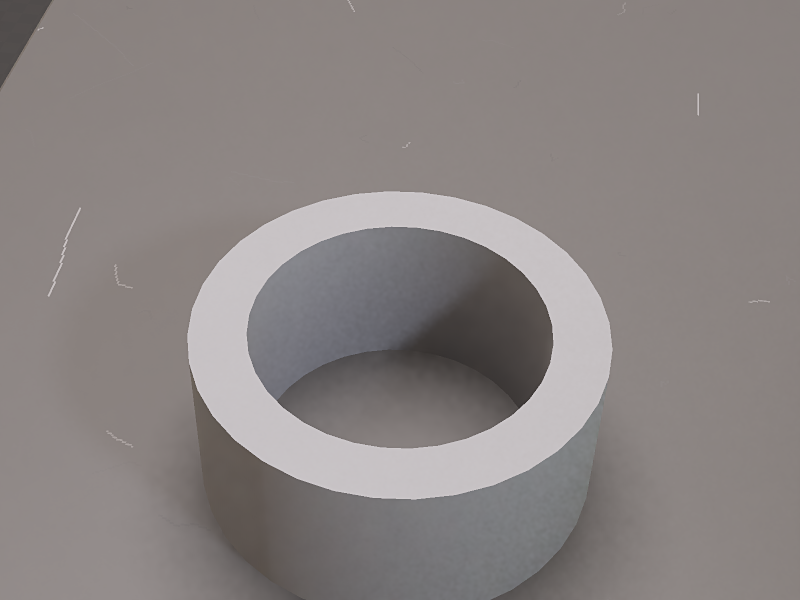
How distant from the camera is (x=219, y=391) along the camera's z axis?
0.34 m

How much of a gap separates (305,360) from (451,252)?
2.12 inches

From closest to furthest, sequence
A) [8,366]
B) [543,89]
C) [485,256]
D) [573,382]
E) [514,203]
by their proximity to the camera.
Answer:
[573,382]
[485,256]
[8,366]
[514,203]
[543,89]

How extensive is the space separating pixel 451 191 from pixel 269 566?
0.16 metres

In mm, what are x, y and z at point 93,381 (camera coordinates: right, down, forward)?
(-87, 23, 402)

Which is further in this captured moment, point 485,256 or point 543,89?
point 543,89

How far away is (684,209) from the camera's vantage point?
46.1 cm

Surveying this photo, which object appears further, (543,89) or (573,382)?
(543,89)

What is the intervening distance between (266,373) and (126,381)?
0.04 m

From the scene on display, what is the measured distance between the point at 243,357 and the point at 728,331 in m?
0.16

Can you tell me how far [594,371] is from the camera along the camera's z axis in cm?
34.4

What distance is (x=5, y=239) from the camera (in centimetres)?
44.3

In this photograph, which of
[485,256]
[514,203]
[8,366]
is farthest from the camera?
[514,203]

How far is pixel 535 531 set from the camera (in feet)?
1.13

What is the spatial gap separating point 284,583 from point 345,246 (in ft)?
0.30

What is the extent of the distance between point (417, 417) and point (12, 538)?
11.2cm

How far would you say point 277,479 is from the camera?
0.32 meters

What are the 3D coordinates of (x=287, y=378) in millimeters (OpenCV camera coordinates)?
(-32, 22, 399)

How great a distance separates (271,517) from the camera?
1.103 feet

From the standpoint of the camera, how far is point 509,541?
13.37 inches

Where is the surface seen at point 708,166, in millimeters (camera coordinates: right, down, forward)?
(103, -45, 476)

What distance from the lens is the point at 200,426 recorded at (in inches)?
13.78
